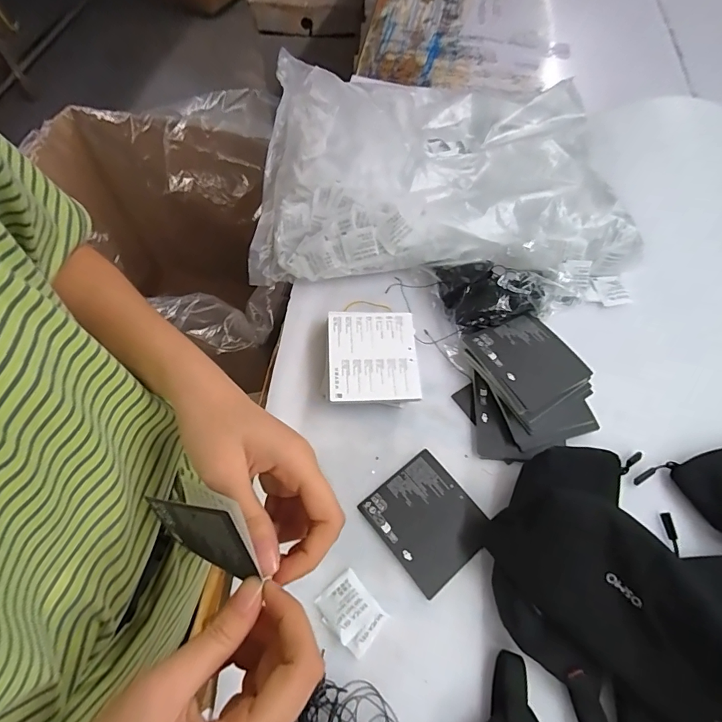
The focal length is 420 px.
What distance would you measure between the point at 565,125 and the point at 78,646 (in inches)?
31.10

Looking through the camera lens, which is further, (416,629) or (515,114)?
(515,114)

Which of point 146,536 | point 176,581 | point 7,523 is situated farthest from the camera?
point 176,581

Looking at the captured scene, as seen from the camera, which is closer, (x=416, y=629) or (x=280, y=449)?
(x=280, y=449)

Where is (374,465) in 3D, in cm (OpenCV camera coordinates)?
(1.3, 10.2, 41.3)

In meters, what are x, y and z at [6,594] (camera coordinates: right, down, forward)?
(-0.178, 0.118, 0.212)

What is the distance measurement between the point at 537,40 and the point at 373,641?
106.3cm

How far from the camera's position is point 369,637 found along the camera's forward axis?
34.3 cm

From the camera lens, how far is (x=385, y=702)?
32.7 cm

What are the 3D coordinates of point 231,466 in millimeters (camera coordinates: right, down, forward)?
(-70, 58, 229)

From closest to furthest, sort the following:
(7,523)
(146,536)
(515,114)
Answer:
1. (7,523)
2. (146,536)
3. (515,114)

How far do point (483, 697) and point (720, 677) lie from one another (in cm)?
16.2

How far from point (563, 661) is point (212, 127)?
1.01 metres

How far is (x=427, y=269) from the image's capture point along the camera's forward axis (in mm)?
508

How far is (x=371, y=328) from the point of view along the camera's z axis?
0.45 metres

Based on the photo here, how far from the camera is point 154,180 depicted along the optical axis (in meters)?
0.93

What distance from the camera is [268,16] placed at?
1.46 meters

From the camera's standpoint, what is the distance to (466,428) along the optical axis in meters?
0.44

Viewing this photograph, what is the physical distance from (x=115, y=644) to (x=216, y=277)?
93.5 centimetres

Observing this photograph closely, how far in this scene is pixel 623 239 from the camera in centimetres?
51.4

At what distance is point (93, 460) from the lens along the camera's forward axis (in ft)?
0.81

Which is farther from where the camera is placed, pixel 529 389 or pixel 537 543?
pixel 529 389

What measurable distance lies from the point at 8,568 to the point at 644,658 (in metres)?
0.41
